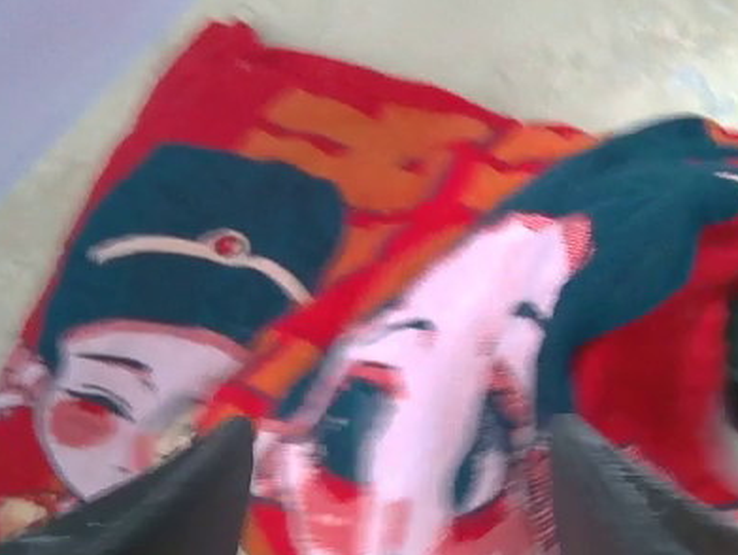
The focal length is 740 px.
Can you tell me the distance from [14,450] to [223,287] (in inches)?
7.35

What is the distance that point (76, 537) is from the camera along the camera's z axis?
0.088 metres

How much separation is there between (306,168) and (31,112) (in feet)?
0.947

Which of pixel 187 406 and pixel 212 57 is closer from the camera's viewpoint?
pixel 187 406

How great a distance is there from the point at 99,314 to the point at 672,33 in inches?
20.44

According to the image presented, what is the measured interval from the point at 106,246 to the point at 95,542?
50.7 cm

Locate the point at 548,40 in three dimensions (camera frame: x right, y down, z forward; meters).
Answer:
(0.158, -0.208, 0.641)

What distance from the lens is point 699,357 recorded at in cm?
23.5

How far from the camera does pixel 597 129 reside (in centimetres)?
60.6

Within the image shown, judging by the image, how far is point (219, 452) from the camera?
12.6cm

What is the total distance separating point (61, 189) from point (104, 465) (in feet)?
0.971

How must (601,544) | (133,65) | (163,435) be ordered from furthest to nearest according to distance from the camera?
(133,65), (163,435), (601,544)

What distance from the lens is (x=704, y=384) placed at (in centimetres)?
23.5

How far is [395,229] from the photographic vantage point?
51.0cm

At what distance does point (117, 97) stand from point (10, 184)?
126 mm

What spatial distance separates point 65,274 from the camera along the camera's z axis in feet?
1.858

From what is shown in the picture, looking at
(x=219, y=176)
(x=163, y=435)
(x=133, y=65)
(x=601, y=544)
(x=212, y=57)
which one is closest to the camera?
(x=601, y=544)

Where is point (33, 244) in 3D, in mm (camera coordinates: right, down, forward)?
(-299, -29, 687)

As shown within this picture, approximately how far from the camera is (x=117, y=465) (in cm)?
51.1

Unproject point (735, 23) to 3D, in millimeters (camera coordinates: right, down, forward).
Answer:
(314, -219, 608)

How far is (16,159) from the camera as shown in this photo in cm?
70.1

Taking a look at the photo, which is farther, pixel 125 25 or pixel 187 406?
pixel 125 25
